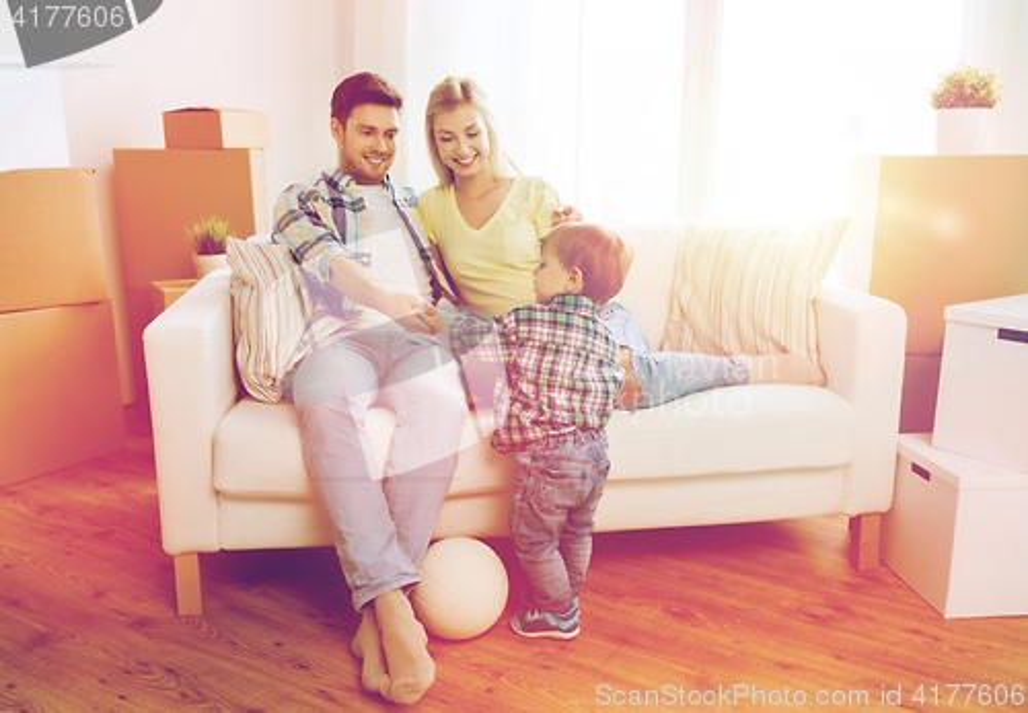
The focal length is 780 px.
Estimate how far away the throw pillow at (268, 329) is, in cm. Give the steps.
Opposite edges: (262, 243), (276, 402)
Physical size ≈ 32.7 cm
Size in pixels = √((276 − 262)² + (402 − 243)²) = 160 px
Distance from the camera = focal length × physical size ÷ size in pixels = 780 × 32.7 ÷ 160 = 159.4 cm
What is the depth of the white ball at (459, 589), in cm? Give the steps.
Opposite edges: (459, 537), (459, 640)
Physical size ≈ 18.1 cm
Size in pixels = 640 − 537 = 103 px
Distance from the camera = focal length × physical size ÷ size in pixels = 780 × 18.1 ÷ 103 = 137.1 cm
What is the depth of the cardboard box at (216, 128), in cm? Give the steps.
Opposite edges: (163, 128), (269, 128)
Physical size ≈ 34.7 cm
Size in pixels = 269 − 163 = 106 px
Distance from the camera = focal length × physical size ÷ size in pixels = 780 × 34.7 ÷ 106 = 255.3 cm
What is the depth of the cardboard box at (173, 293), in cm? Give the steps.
Opposite edges: (151, 282), (197, 282)
Physical size ≈ 14.1 cm
Size in pixels = 197 − 151 = 46 px
Distance from the camera = focal length × physical size ÷ size in pixels = 780 × 14.1 ÷ 46 = 239.1 cm
